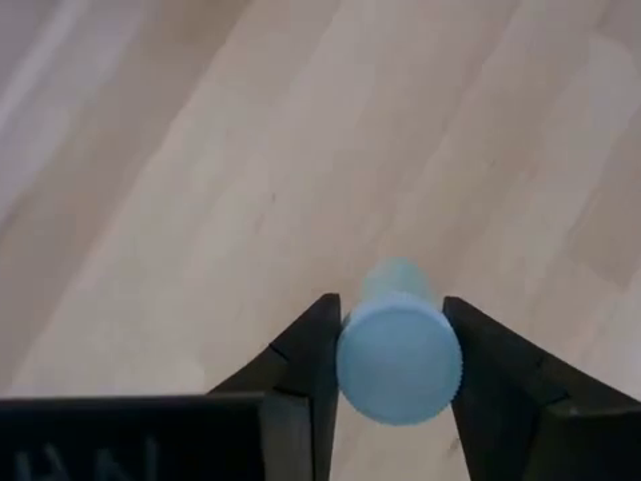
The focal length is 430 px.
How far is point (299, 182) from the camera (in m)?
0.25
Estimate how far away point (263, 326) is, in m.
0.25
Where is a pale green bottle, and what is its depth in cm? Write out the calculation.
Pixel: (397, 350)
Opposite edges: (338, 342), (458, 342)
Size in the image = 458 - 338 = 120 px
Physical size ≈ 2.4 cm
Distance = focal length * physical size / size in the image = 430 * 2.4 / 120 = 8.6 cm
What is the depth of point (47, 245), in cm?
24.7
